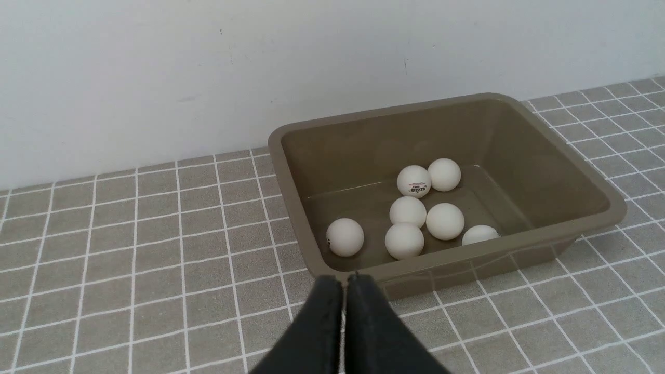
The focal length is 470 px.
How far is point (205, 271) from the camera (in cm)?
47.6
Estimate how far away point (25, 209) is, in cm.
53.5
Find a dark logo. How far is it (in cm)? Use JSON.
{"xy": [415, 189], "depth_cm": 54.7}
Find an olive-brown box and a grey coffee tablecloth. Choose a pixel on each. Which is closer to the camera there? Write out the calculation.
Olive-brown box: pixel (602, 213), depth ≈ 41.4 cm
Grey coffee tablecloth: pixel (155, 249), depth ≈ 49.6 cm
Comparison: 41.4 < 49.6
Closer: olive-brown box
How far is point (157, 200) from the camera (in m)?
0.551
